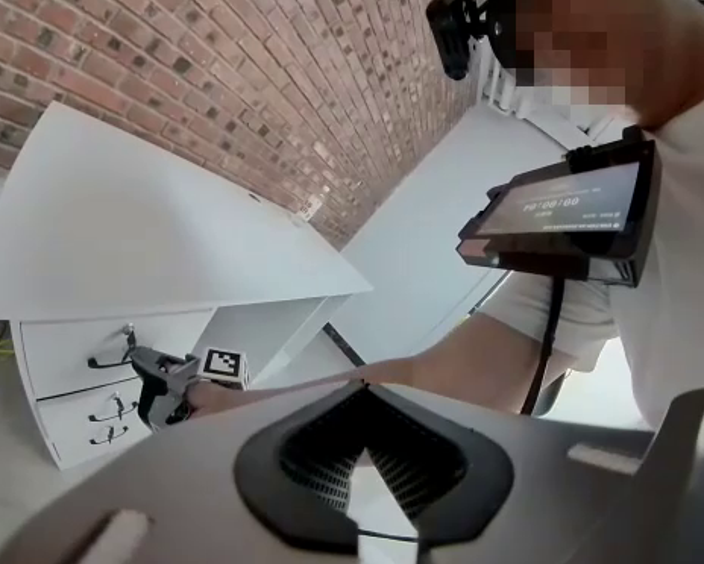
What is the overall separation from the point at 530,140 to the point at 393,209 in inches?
57.04

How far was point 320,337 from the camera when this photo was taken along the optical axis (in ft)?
6.65

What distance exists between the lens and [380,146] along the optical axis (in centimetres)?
132.1

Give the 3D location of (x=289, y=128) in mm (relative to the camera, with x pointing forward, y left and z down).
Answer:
(823, 267, -634)

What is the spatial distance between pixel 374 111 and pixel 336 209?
68.9cm

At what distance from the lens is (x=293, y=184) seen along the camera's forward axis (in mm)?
1092

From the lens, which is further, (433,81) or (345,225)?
(345,225)

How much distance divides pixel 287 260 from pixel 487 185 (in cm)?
186.3

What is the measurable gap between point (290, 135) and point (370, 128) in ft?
1.72

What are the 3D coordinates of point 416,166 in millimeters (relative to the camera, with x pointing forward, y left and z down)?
(1854, -569, -1038)

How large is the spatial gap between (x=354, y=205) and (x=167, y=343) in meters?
1.52

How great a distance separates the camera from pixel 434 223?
6.062 ft

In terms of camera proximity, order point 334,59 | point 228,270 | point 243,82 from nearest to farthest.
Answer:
point 228,270 → point 243,82 → point 334,59

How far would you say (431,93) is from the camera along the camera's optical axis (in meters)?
1.19

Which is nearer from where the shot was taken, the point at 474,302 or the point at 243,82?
the point at 243,82

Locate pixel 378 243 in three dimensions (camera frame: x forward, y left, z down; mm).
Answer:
(2019, -237, -348)

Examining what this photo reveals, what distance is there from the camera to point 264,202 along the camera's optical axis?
0.98 metres

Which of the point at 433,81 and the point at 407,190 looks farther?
the point at 407,190

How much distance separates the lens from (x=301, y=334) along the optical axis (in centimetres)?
126.6

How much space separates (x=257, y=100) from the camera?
643 millimetres

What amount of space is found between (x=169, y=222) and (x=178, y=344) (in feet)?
0.77

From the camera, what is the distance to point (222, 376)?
28.5 cm

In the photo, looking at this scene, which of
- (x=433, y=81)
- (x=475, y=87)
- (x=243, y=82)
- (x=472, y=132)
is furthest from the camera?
(x=472, y=132)
